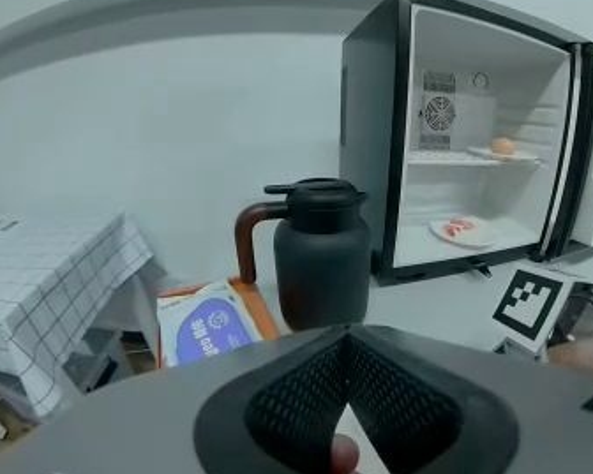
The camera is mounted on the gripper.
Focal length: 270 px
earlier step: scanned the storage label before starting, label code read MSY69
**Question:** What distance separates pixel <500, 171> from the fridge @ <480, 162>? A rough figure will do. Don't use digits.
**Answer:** twenty-two centimetres

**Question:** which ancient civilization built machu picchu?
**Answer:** the inca built machu picchu in the 15th century.

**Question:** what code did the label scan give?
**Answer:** MSY69

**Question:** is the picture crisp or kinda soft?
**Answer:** it's a bit soft and low-res, though the main objects are still easy to make out.

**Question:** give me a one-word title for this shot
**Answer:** kitchenware

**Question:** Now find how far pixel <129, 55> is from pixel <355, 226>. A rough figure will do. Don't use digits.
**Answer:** one hundred two centimetres

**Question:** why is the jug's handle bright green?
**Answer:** it's not green, it's reddish brown

